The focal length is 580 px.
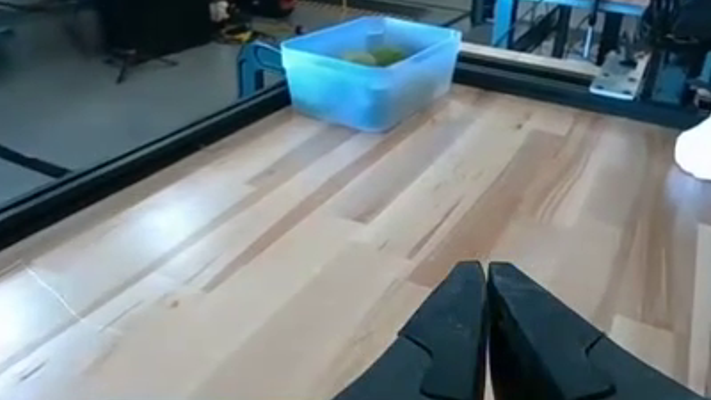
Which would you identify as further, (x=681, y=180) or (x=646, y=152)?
(x=646, y=152)

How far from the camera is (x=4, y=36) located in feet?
12.566

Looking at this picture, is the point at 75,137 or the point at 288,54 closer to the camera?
the point at 288,54

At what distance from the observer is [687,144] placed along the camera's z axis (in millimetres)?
481

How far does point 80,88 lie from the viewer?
10.267 feet

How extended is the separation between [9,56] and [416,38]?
3569 mm

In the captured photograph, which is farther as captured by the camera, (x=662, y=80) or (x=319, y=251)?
(x=662, y=80)

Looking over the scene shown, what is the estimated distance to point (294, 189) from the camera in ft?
1.525

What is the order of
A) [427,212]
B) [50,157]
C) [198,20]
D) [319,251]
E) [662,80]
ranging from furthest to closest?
[198,20]
[50,157]
[662,80]
[427,212]
[319,251]

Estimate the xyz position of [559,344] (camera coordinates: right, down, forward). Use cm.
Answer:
(2.5, 1.8, 6.9)

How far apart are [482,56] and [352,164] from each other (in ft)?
1.054

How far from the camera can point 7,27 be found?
12.287ft

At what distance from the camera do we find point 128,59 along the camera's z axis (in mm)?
3471

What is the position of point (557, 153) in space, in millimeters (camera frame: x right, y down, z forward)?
(190, -43, 521)

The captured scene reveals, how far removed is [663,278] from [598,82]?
1.112 feet

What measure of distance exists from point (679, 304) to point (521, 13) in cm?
154.1

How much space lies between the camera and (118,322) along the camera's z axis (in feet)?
1.101

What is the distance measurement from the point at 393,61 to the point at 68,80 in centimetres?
301.1

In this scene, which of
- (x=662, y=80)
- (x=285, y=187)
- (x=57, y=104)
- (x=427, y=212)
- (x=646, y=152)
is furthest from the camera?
(x=57, y=104)

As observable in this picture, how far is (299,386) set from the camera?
0.956 ft

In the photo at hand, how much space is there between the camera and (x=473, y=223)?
16.45 inches

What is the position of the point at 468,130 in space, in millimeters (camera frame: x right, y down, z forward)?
(114, -69, 566)

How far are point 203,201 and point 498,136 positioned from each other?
0.281 m
